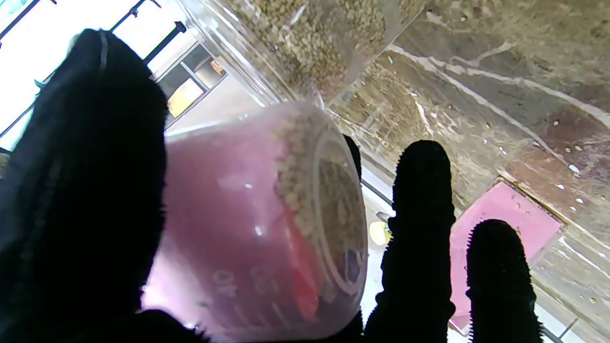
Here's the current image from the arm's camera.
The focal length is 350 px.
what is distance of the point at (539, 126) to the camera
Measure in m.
0.183 m

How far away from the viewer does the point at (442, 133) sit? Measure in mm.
277 mm

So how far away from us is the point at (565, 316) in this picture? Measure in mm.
429 mm

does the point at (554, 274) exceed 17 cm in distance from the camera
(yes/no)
Yes

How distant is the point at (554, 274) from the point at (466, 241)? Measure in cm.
16.2 cm

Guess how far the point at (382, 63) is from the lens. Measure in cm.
26.5 cm

